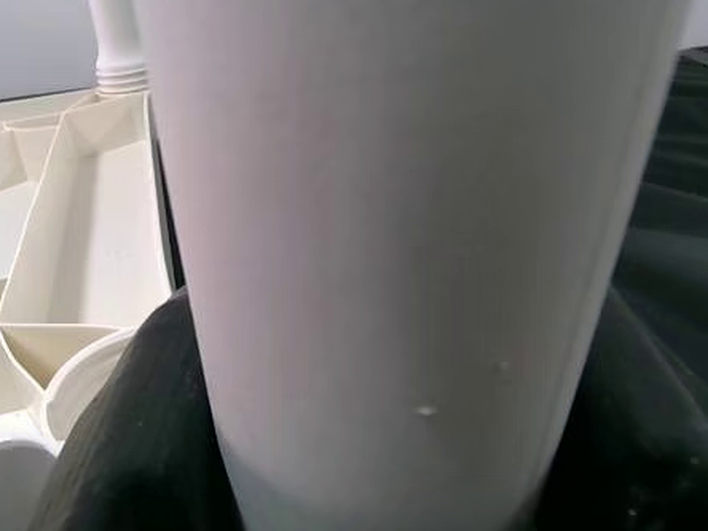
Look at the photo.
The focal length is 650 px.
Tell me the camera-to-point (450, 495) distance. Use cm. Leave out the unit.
5.7

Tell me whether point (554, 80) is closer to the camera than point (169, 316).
yes

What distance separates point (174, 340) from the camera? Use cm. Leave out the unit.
6.5

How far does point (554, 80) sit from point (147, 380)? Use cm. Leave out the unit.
4.4

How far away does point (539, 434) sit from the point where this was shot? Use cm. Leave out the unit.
5.9

